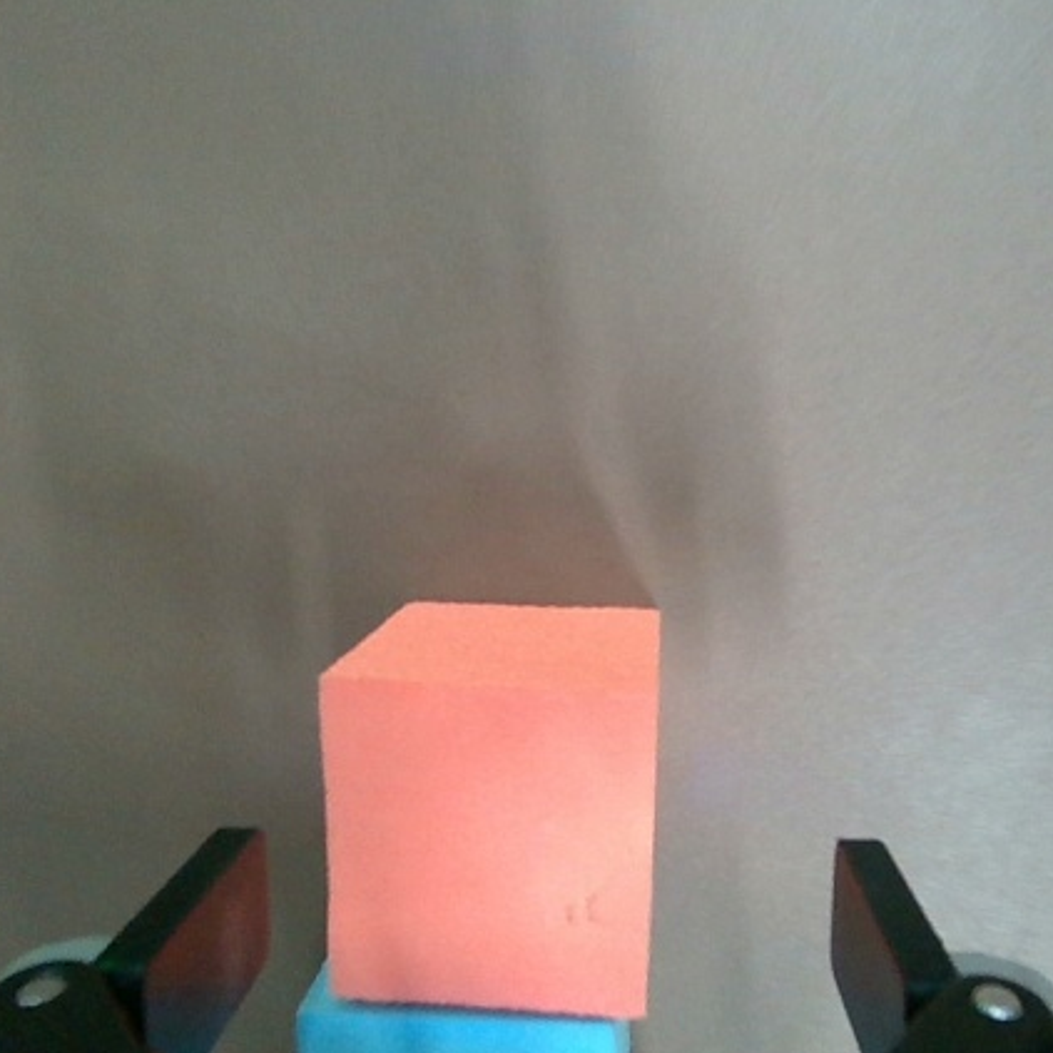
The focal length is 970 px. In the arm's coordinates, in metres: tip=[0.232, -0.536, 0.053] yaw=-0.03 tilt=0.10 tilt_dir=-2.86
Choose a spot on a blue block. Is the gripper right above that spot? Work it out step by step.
Blue block: pixel (459, 1051)
Spot straight below the gripper: (552, 888)
Gap right in the image ≈ -0.018 m
Gap up in the image ≈ -0.034 m
Image right, in the arm's axes = (cos(yaw), sin(yaw)) = (cos(-0.03), sin(-0.03)) = (1.000, -0.030)
Image up, in the arm's axes = (-sin(yaw), cos(yaw)) = (0.030, 1.000)
Move = gap right × image right + gap up × image up = -0.018 × (1.000, -0.030) + (-0.034) × (0.030, 1.000) = (-0.019, -0.033) m
New position = tip + move = (0.232, -0.536) + (-0.019, -0.033) = (0.213, -0.569) m
Distance to move = √((-0.019)² + (-0.033)²) = 0.038 m
Lined up (within 0.02 m)? 0.038 ≥ 0.02, so no
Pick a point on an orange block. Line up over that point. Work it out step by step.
Orange block: pixel (494, 812)
Spot straight below the gripper: (552, 888)
Gap right in the image ≈ -0.009 m
Gap up in the image ≈ 0.014 m
Image right, in the arm's axes = (cos(yaw), sin(yaw)) = (cos(-0.03), sin(-0.03)) = (1.000, -0.030)
Image up, in the arm's axes = (-sin(yaw), cos(yaw)) = (0.030, 1.000)
Move = gap right × image right + gap up × image up = -0.009 × (1.000, -0.030) + 0.014 × (0.030, 1.000) = (-0.009, 0.014) m
New position = tip + move = (0.232, -0.536) + (-0.009, 0.014) = (0.223, -0.522) m
Distance to move = √((-0.009)² + 0.014²) = 0.017 m
Lined up already (within 0.02 m)? 0.017 < 0.02, so yes
